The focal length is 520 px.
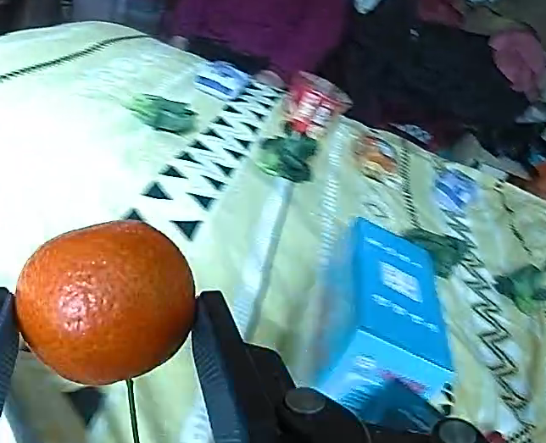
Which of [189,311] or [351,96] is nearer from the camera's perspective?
[189,311]

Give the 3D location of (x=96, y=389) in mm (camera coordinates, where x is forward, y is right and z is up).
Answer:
(351, -122, -125)

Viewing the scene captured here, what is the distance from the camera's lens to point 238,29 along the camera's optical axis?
155.4 centimetres

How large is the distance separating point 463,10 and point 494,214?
2.317 feet

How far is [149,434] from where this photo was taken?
13.44 inches

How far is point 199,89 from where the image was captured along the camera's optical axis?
1028mm

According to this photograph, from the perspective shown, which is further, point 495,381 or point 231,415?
point 495,381

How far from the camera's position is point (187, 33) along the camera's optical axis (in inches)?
63.08

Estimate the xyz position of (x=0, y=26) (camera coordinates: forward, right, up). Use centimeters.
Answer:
(164.2, -98.2, 73.0)

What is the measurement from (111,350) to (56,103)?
2.297ft

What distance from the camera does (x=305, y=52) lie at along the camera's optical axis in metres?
1.530

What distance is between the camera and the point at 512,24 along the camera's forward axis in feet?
4.779

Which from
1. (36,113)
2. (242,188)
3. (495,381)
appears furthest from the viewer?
(242,188)

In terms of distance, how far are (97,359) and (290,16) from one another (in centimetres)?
157.9

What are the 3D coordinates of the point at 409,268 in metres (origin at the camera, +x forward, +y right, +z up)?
(0.430, 0.117, -0.040)

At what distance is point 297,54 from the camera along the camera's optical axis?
1527mm

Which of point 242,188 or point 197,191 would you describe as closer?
point 197,191

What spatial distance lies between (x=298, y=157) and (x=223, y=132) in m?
0.149

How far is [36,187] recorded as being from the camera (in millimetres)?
522

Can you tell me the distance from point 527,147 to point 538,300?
889mm

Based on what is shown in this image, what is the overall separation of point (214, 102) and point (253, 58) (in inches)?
23.79

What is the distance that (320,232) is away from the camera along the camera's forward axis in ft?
2.401

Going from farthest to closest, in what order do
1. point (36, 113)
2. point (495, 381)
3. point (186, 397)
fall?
point (36, 113)
point (495, 381)
point (186, 397)
